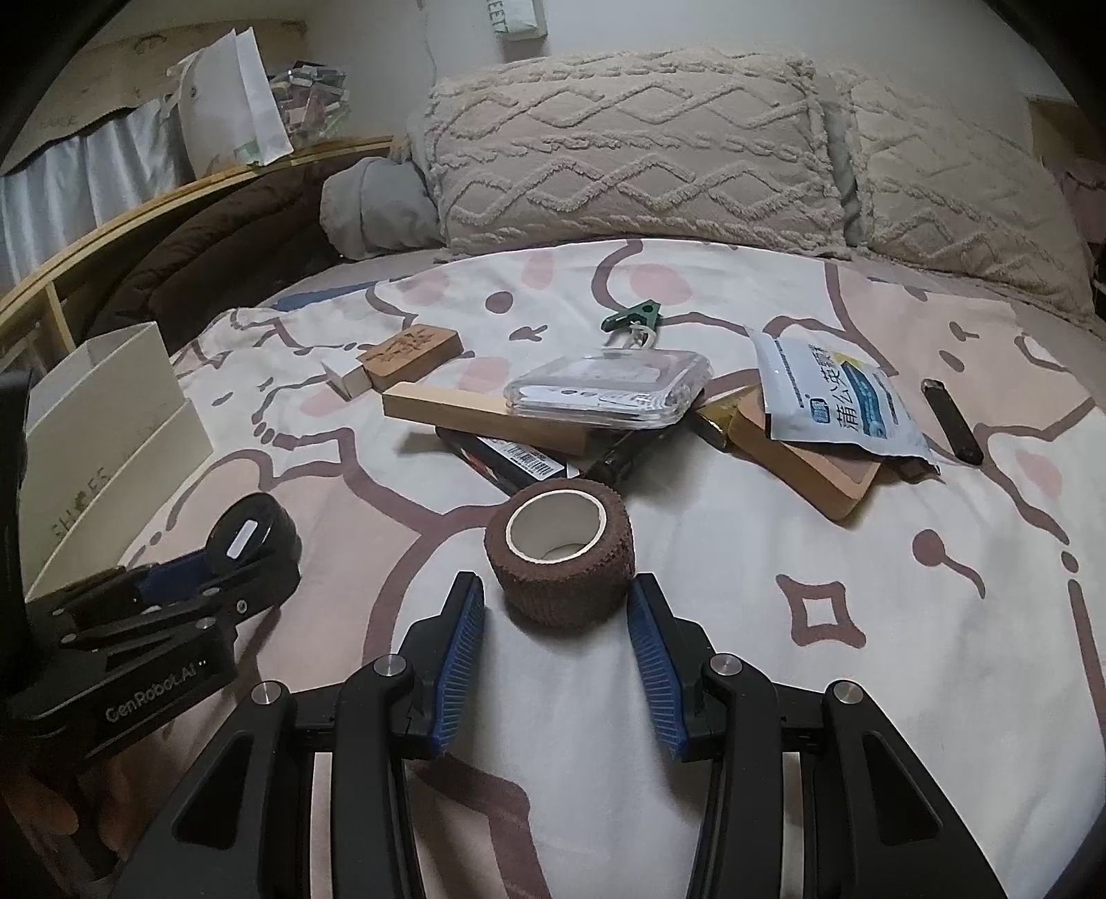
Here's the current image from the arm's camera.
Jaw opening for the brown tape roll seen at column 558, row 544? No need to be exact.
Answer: 0.04 m
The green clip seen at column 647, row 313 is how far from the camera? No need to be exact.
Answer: 0.25 m
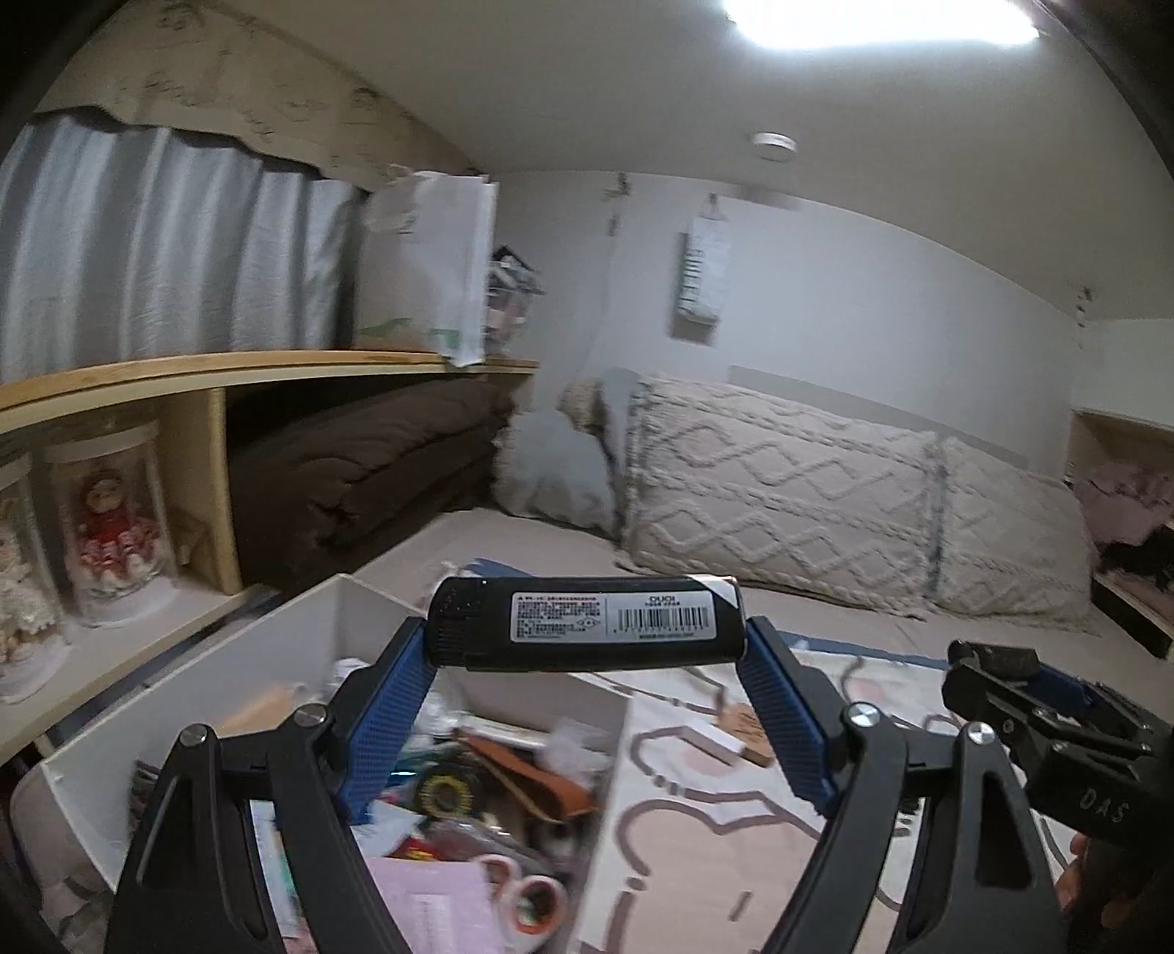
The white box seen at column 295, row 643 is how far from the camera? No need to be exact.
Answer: 0.29 m
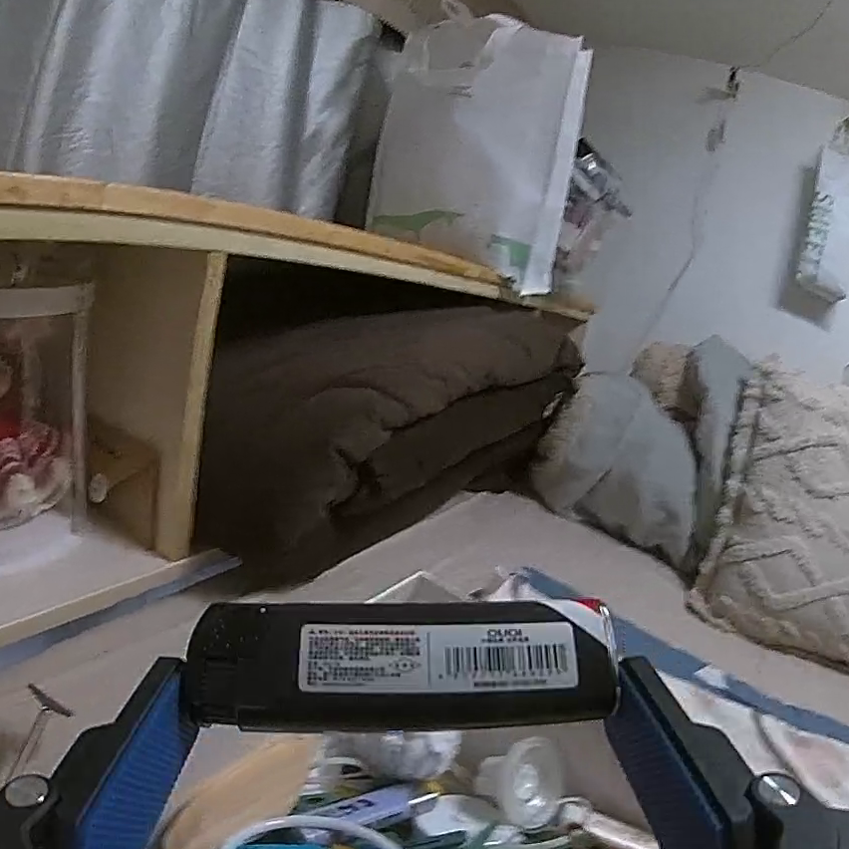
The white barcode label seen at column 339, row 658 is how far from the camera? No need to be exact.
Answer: 0.11 m
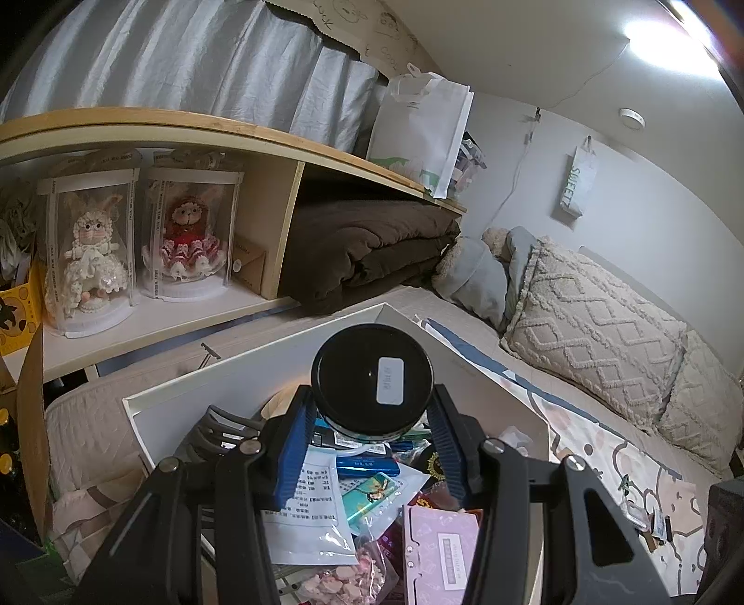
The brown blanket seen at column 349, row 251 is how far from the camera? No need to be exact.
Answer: 0.49 m
